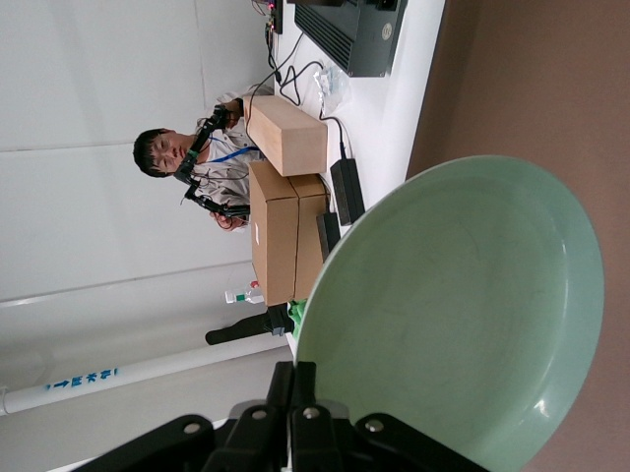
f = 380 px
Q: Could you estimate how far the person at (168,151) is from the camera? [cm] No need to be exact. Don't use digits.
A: one hundred fifty-one centimetres
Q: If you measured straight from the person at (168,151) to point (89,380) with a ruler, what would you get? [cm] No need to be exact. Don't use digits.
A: one hundred fifty-two centimetres
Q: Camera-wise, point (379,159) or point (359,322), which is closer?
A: point (359,322)
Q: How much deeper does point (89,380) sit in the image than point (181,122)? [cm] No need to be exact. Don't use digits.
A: forty centimetres
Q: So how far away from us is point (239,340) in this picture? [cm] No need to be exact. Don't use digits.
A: two hundred fifty-six centimetres
